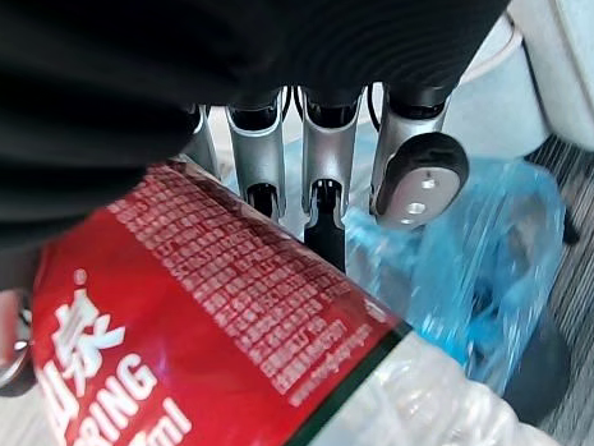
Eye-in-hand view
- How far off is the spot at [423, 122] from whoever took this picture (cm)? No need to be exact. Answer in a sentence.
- The picture puts the spot at [423, 122] at a depth of 10 cm.
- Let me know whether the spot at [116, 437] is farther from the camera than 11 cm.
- no
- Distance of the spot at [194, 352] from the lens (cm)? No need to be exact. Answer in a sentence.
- The depth of the spot at [194, 352] is 7 cm.
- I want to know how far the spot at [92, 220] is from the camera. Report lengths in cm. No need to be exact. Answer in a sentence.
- Along the camera's viewing axis, the spot at [92, 220] is 9 cm out.
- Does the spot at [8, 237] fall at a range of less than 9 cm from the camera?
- yes
